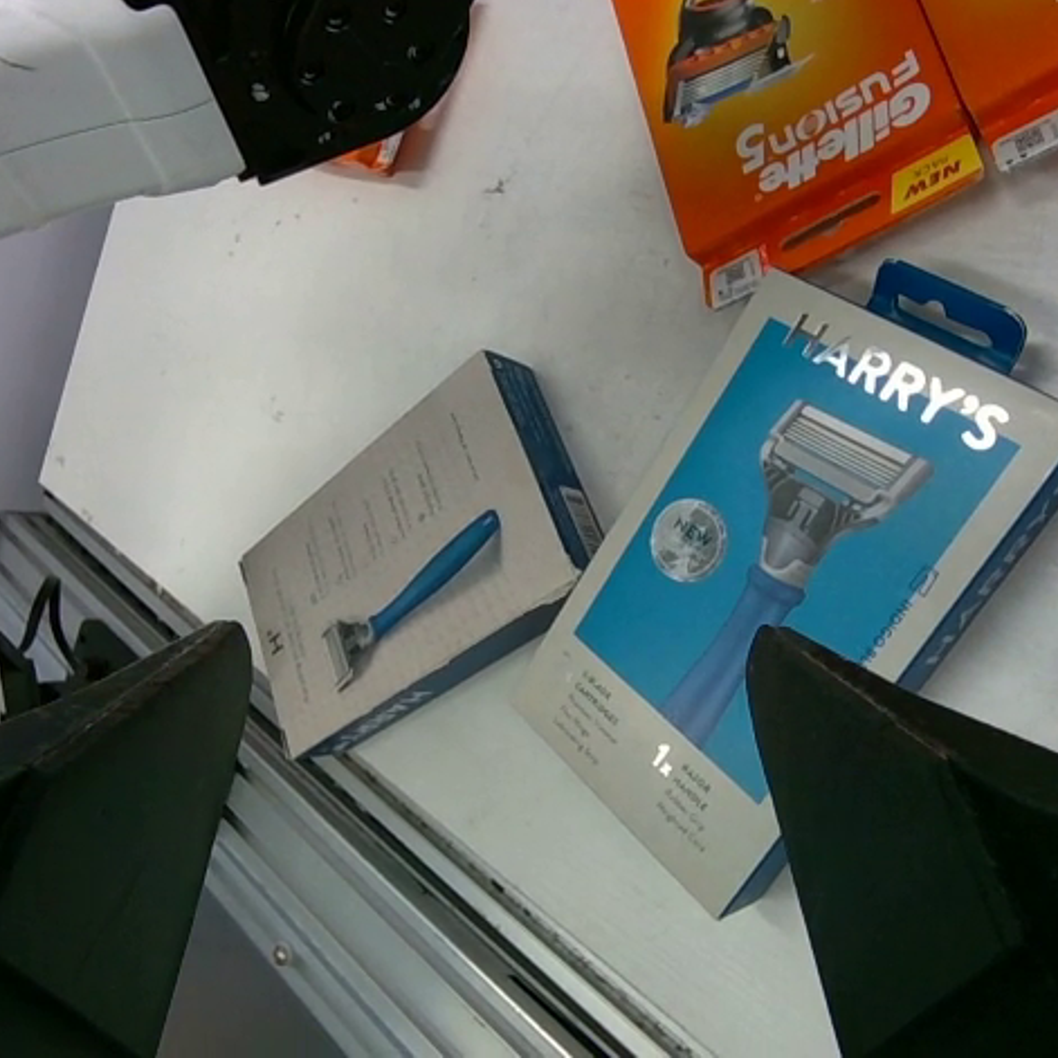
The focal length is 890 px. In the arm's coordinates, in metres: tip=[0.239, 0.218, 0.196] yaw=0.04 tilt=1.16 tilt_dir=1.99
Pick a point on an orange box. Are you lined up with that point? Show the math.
Orange box: pixel (800, 102)
Going straight down, the gripper lands at: (869, 636)
Gap right in the picture ~ -0.005 m
Gap up in the picture ~ 0.186 m
Picture right, in the arm's axes = (cos(yaw), sin(yaw)) = (cos(0.04), sin(0.04)) = (0.999, 0.040)
Picture up, in the arm's axes = (-sin(yaw), cos(yaw)) = (-0.040, 0.999)
Move = gap right * picture right + gap up * picture up = -0.005 * (0.999, 0.040) + 0.186 * (-0.040, 0.999) = (-0.012, 0.186) m
Target = tip + move = (0.239, 0.218) + (-0.012, 0.186) = (0.227, 0.404) m
Length of the move = sqrt((-0.012)**2 + 0.186**2) = 0.186 m
Lined up (within 0.02 m)? 0.186 >= 0.02, so no
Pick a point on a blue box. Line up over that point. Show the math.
Blue box: pixel (854, 479)
Going straight down, the gripper lands at: (869, 636)
Gap right in the picture ~ 0.009 m
Gap up in the picture ~ 0.048 m
Picture right, in the arm's axes = (cos(yaw), sin(yaw)) = (cos(0.04), sin(0.04)) = (0.999, 0.040)
Picture up, in the arm's axes = (-sin(yaw), cos(yaw)) = (-0.040, 0.999)
Move = gap right * picture right + gap up * picture up = 0.009 * (0.999, 0.040) + 0.048 * (-0.040, 0.999) = (0.007, 0.048) m
Target = tip + move = (0.239, 0.218) + (0.007, 0.048) = (0.246, 0.266) m
Length of the move = sqrt(0.007**2 + 0.048**2) = 0.049 m
Already lined up (within 0.02 m)? 0.049 >= 0.02, so no
